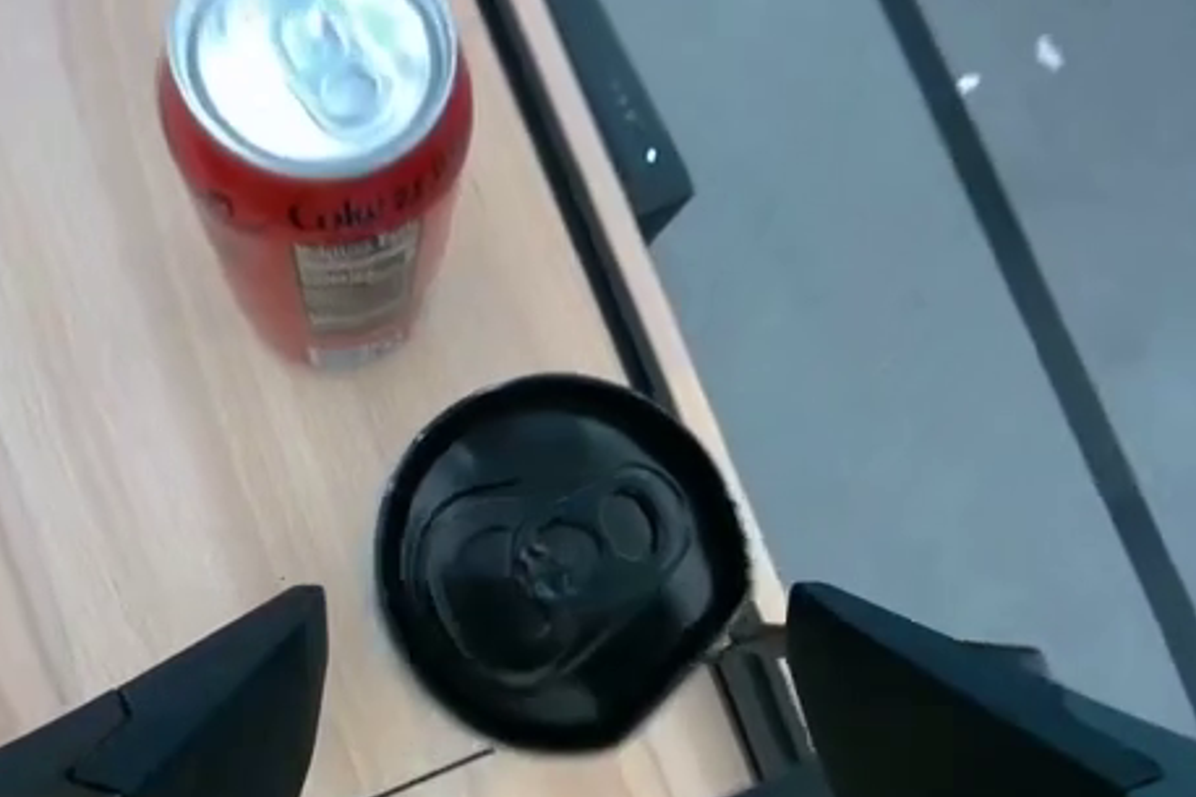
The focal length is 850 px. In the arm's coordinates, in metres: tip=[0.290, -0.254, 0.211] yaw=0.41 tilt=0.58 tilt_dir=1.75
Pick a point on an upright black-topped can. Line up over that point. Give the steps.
Upright black-topped can: pixel (557, 560)
Spot straight below the gripper: (548, 617)
Error right in the picture ~ 0.001 m
Error up in the picture ~ 0.008 m
Picture right, in the arm's axes = (cos(yaw), sin(yaw)) = (cos(0.41), sin(0.41)) = (0.917, 0.399)
Picture up, in the arm's axes = (-sin(yaw), cos(yaw)) = (-0.399, 0.917)
Move = error right * picture right + error up * picture up = 0.001 * (0.917, 0.399) + 0.008 * (-0.399, 0.917) = (-0.002, 0.008) m
Target = tip + move = (0.290, -0.254) + (-0.002, 0.008) = (0.288, -0.246) m
Length of the move = sqrt((-0.002)**2 + 0.008**2) = 0.008 m
Lined up already (within 0.02 m)? 0.008 < 0.02, so yes
